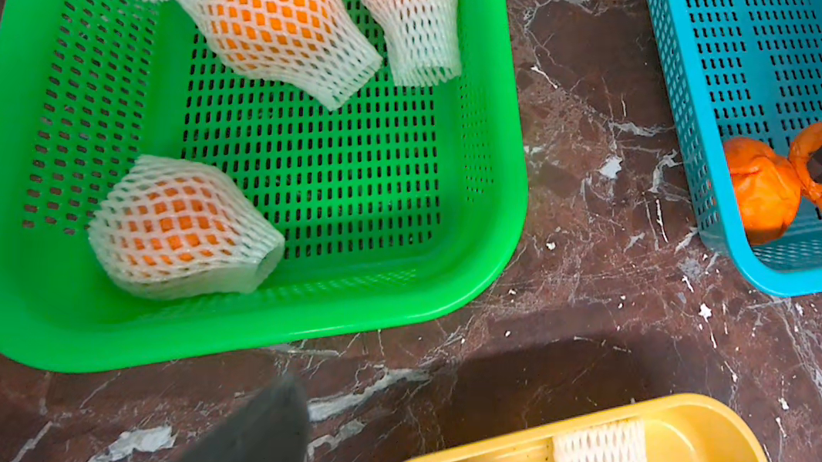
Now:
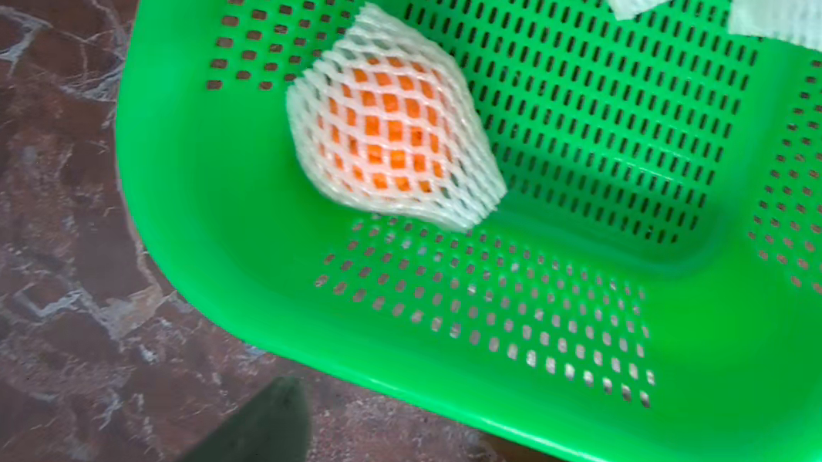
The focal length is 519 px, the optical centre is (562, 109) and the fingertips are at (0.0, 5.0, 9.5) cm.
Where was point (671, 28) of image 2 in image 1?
[373, 108]
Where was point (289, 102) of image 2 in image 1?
[91, 238]
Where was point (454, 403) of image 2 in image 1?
[267, 332]
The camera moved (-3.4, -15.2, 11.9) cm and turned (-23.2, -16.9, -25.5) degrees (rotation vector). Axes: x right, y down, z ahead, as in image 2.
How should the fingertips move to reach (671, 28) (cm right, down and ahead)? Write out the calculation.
In image 1: (373, 108)
Lens distortion: small
Without the rotation = (373, 108) rotated by (23.2, 16.9, 25.5) degrees = (588, -157)
Parallax in y = -157 - 28 = -185 px
Pixels from centre = -157 - 109 = -266 px
Depth = (focal length * move down - pixels from centre * move ahead) / parallax = (519 * (-15.2) - (-266) * 11.9) / (-185) = (-7888.8 - (-3165.4)) / (-185) = -4723.4 / (-185) = 25.5 cm
Right of the camera: about 5.3 cm
Down from the camera: about -3.7 cm
From the fingertips = (right, down, depth) - fingertips = (5.3, -3.7, 25.5) - (0.0, 5.0, 9.5) = (5.3, -8.7, 16.0) cm
Between the fingers? no
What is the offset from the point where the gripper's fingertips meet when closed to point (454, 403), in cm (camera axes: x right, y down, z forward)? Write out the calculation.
In image 1: (267, 332)
Lens distortion: small
Without the rotation = (267, 332) rotated by (23.2, 16.9, 25.5) degrees = (437, 10)
Parallax in y = 10 - 403 = -393 px
Pixels from centre = 10 - 109 = -99 px
Depth = (focal length * move down - pixels from centre * move ahead) / parallax = (519 * (-15.2) - (-99) * 11.9) / (-393) = (-7888.8 - (-1178.1)) / (-393) = -6710.7 / (-393) = 17.1 cm
Right of the camera: about -3.6 cm
Down from the camera: about 9.1 cm
From the fingertips = (right, down, depth) - fingertips = (-3.6, 9.1, 17.1) - (0.0, 5.0, 9.5) = (-3.6, 4.1, 7.6) cm
Between the fingers? no
